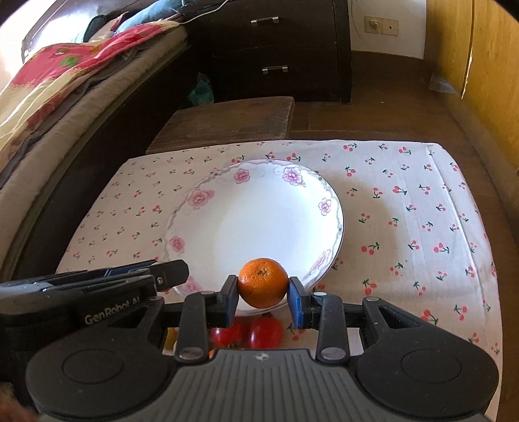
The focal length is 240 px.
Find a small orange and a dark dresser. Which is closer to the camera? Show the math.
Small orange: at (262, 279), depth ~ 13.2 cm
Dark dresser: at (258, 47), depth ~ 67.4 cm
Comparison: 13.2 < 67.4
Answer: small orange
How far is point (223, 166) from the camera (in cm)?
34.2
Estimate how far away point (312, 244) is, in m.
0.229
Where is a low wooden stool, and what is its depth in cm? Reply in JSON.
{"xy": [251, 119], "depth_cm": 40.2}
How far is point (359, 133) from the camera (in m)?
0.706
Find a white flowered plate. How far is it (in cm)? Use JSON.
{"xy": [276, 210], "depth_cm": 26.6}
